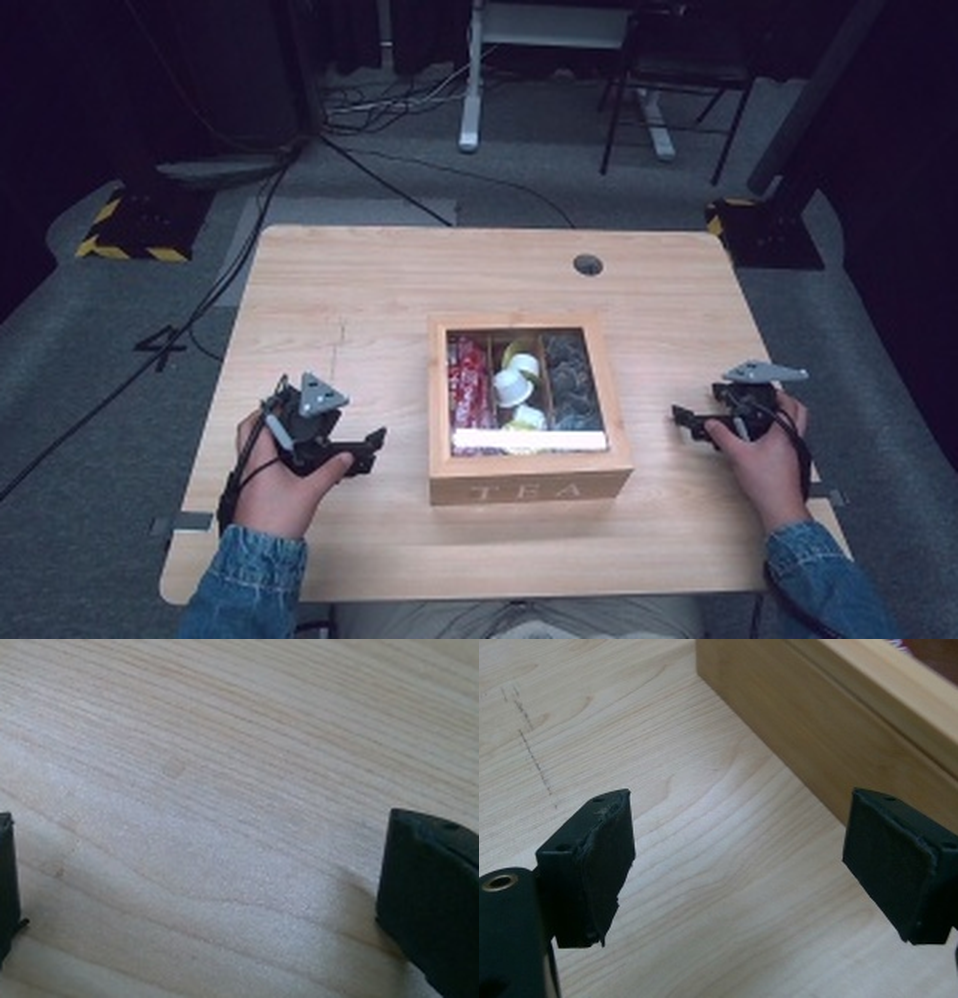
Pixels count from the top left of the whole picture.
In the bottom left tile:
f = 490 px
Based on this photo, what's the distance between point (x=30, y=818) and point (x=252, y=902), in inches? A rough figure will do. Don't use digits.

two inches

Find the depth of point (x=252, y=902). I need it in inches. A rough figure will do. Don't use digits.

four inches

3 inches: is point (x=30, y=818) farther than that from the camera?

yes

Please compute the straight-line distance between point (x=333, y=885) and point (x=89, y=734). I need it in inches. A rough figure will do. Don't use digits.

three inches

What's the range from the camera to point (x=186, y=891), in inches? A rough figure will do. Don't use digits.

four inches

